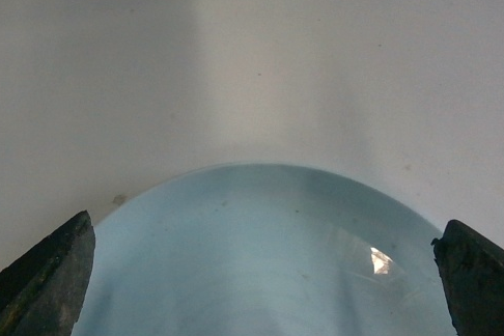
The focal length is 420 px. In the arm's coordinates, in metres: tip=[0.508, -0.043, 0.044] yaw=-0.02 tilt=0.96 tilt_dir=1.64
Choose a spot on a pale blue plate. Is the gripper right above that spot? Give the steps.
Pale blue plate: pixel (252, 266)
Where the gripper would land: (273, 262)
Gap right in the picture ≈ -0.008 m
Gap up in the picture ≈ -0.001 m
Picture right, in the arm's axes = (cos(yaw), sin(yaw)) = (cos(-0.02), sin(-0.02)) = (1.000, -0.020)
Picture up, in the arm's axes = (-sin(yaw), cos(yaw)) = (0.020, 1.000)
Move = gap right × picture right + gap up × picture up = -0.008 × (1.000, -0.020) + (-0.001) × (0.020, 1.000) = (-0.008, -0.001) m
Goal = tip + move = (0.508, -0.043) + (-0.008, -0.001) = (0.500, -0.044) m
Distance to move = √((-0.008)² + (-0.001)²) = 0.008 m
Lined up (within 0.02 m)? 0.008 < 0.02, so yes
